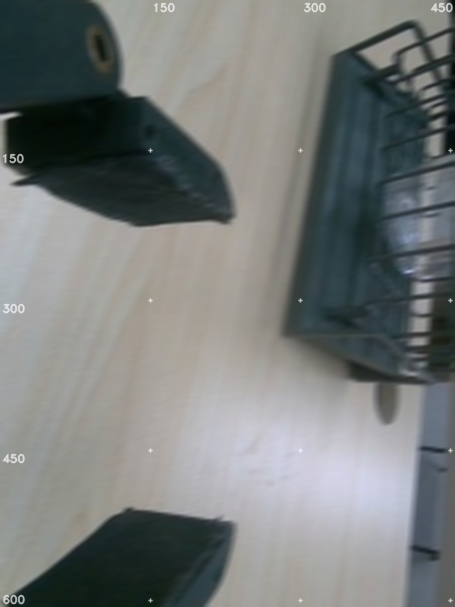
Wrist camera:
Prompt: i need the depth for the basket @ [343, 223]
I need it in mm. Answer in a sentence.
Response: I'd say 314 mm.

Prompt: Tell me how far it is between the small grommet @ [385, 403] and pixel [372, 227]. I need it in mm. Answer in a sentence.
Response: I'd say 153 mm.

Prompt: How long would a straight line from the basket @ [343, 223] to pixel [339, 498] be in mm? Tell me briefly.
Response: Roughly 186 mm.

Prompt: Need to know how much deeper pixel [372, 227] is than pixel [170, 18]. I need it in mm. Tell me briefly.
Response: By about 89 mm.

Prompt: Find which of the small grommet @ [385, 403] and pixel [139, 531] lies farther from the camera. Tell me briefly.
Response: The small grommet @ [385, 403].

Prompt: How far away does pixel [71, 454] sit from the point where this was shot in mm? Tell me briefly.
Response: Roughly 175 mm.

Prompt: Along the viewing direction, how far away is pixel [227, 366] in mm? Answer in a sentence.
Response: I'd say 245 mm.

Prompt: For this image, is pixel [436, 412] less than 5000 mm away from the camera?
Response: Yes

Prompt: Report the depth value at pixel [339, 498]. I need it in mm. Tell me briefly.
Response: 320 mm.

